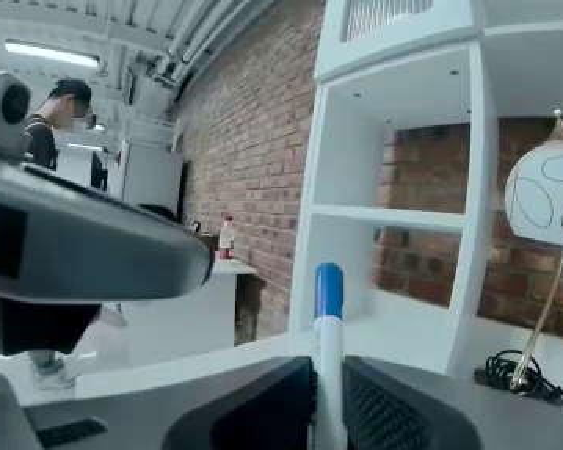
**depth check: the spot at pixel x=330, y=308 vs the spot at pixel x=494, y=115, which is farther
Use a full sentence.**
From the camera's viewpoint, the farther of the spot at pixel x=330, y=308 and the spot at pixel x=494, y=115 is the spot at pixel x=494, y=115.

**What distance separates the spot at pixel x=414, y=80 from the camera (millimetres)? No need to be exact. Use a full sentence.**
Seen from the camera, the spot at pixel x=414, y=80 lies at a depth of 318 millimeters.

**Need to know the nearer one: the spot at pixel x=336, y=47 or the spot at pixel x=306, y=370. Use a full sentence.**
Out of the spot at pixel x=336, y=47 and the spot at pixel x=306, y=370, closest to the camera is the spot at pixel x=306, y=370.

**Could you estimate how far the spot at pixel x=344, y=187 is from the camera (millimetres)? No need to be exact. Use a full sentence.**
The range from the camera to the spot at pixel x=344, y=187 is 467 millimeters.

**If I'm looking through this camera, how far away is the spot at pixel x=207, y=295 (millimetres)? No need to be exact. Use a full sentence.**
From where the picture was taken, the spot at pixel x=207, y=295 is about 987 millimeters away.

